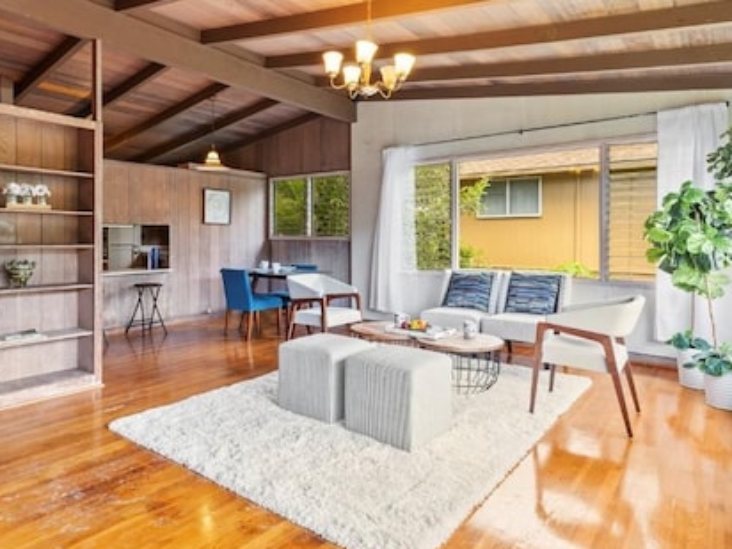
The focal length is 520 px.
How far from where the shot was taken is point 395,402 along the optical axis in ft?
9.91

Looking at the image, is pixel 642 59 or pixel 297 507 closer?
pixel 297 507

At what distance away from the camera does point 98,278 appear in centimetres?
403

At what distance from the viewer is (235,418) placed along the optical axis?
11.0 feet

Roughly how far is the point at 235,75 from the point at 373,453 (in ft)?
12.5

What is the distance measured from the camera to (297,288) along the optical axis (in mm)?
5597

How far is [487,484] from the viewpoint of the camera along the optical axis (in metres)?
2.65

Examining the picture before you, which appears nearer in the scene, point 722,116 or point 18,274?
point 18,274

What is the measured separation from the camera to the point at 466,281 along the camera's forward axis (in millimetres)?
5575

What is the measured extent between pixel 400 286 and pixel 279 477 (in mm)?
4139

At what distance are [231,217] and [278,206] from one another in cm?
78

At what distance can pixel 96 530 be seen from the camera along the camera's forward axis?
2.14 meters

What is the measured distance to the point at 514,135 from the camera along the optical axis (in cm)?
575

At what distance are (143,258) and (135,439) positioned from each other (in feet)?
14.2

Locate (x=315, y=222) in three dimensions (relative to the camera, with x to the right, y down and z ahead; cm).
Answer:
(-78, -78, 762)

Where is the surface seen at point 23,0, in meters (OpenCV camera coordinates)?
(-2.33, -1.86, 3.22)

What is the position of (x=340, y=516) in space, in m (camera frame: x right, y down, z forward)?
(-0.12, 1.02, 2.29)

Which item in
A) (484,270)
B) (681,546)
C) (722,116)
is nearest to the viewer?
(681,546)

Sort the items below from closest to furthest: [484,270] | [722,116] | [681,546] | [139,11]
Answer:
[681,546] < [139,11] < [722,116] < [484,270]

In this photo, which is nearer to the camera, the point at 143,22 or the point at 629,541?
the point at 629,541

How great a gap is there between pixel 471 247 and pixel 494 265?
0.34 metres

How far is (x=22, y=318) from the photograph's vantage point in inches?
154

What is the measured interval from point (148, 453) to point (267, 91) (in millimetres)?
3848
